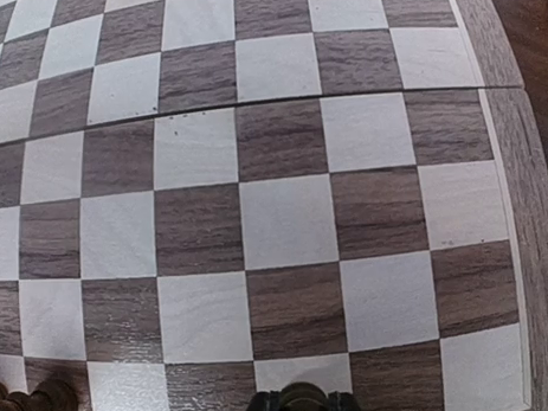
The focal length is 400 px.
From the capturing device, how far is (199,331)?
0.126 m

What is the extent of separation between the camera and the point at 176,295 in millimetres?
129

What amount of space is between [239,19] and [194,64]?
1.05 inches

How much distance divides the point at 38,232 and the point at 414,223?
0.139m

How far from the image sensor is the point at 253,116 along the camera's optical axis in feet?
0.460

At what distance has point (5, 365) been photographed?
128mm

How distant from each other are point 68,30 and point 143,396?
0.522 ft

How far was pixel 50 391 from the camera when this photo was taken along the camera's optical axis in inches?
4.59

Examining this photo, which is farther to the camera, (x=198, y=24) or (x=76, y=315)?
(x=198, y=24)

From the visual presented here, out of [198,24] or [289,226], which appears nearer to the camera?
[289,226]

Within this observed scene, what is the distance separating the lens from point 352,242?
0.128m

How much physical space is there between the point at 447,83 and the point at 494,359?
10.2cm

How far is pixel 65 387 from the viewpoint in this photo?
12.3cm

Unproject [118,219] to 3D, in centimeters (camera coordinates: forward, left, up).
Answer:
(13.6, 5.5, -0.5)

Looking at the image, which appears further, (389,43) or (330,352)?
(389,43)

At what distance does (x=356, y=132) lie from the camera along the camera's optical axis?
0.136 meters

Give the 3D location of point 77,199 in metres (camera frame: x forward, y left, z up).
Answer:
(0.139, 0.074, 0.002)

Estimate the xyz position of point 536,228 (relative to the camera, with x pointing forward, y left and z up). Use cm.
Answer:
(12.3, -9.4, -0.9)

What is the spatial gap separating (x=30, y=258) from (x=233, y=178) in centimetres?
8.7

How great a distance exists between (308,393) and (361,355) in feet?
0.122

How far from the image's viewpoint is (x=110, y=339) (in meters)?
0.128
